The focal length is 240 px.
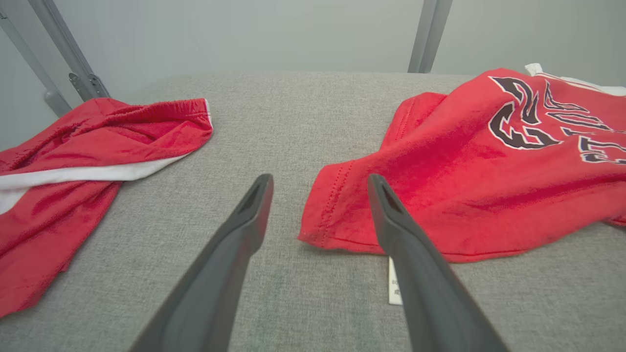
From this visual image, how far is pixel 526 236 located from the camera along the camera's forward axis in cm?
14.7

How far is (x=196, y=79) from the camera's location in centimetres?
34.3

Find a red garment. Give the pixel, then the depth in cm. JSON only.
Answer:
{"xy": [74, 162], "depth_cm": 17.2}

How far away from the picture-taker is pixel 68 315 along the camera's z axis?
131 mm

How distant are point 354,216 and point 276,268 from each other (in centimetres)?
5.9

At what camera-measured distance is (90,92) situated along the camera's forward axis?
69.4 cm

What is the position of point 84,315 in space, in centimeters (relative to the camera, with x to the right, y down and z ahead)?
(-13.3, 8.6, 13.1)

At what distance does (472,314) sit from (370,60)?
0.67m

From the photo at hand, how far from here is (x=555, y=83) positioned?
283 mm

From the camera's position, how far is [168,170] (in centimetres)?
20.8

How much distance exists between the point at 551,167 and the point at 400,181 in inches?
5.07

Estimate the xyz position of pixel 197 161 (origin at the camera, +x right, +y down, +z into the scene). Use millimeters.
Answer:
(-103, -6, 214)

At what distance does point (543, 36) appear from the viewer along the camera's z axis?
0.56 m

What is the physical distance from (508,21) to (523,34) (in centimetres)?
5.8

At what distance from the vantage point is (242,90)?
1.026ft

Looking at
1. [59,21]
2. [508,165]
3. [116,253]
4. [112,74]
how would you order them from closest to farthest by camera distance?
[116,253], [508,165], [59,21], [112,74]

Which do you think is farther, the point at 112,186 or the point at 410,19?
the point at 410,19

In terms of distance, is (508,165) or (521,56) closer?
(508,165)
